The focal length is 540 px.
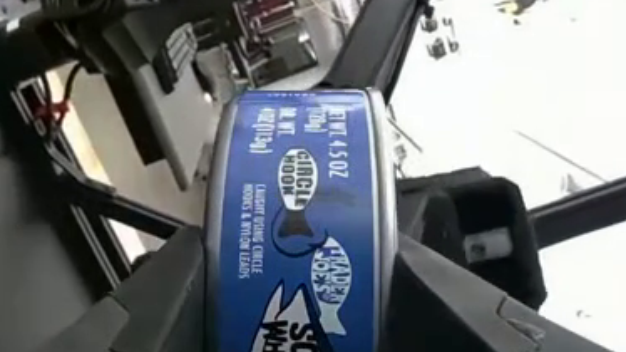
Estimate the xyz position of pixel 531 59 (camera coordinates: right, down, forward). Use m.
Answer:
(1.602, -0.870, 4.226)

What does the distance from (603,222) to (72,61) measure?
561 millimetres

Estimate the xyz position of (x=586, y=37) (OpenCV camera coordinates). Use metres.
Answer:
(1.794, -0.921, 3.803)

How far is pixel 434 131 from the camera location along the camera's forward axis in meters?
5.223

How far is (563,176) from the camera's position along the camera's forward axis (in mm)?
3992

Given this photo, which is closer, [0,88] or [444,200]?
[444,200]

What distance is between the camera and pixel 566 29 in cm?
395.1

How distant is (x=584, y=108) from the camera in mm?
3851

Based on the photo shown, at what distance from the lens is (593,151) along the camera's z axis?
382.1 cm

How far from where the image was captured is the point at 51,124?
515mm

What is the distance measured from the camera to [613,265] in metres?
3.775

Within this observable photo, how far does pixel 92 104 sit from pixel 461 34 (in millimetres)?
4500

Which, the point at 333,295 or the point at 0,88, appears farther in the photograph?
the point at 0,88

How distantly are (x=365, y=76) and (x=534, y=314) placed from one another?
0.330 meters

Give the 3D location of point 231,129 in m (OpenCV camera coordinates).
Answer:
(-0.015, -0.008, 0.098)

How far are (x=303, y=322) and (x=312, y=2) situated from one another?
523.0 centimetres

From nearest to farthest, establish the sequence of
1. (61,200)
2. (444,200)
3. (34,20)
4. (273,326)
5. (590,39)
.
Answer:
(273,326) → (444,200) → (34,20) → (61,200) → (590,39)

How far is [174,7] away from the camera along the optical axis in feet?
1.575

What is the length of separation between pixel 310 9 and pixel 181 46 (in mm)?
4226

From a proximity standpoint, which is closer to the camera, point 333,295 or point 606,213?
point 333,295

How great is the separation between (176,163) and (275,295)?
0.799 m

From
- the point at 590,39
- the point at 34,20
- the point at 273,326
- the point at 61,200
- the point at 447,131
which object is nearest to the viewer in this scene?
the point at 273,326

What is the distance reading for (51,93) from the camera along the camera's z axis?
51.6 centimetres
